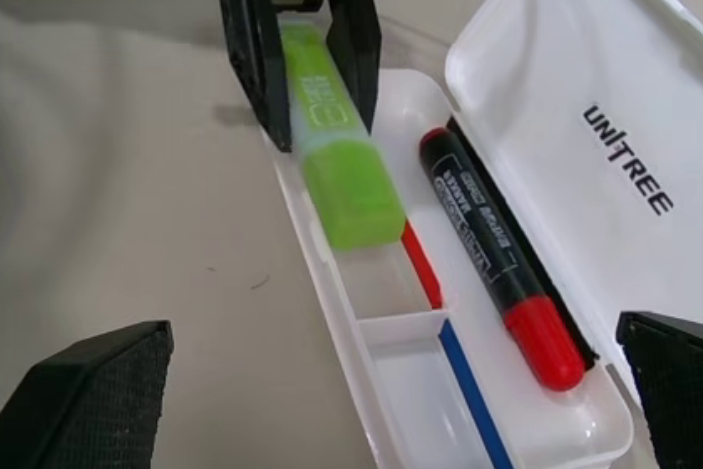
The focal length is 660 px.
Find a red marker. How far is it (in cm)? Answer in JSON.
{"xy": [531, 317], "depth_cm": 23.9}
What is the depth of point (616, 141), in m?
0.243
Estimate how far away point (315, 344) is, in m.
0.230
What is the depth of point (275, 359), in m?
0.223
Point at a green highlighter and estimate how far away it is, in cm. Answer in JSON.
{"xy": [348, 185], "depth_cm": 21.8}
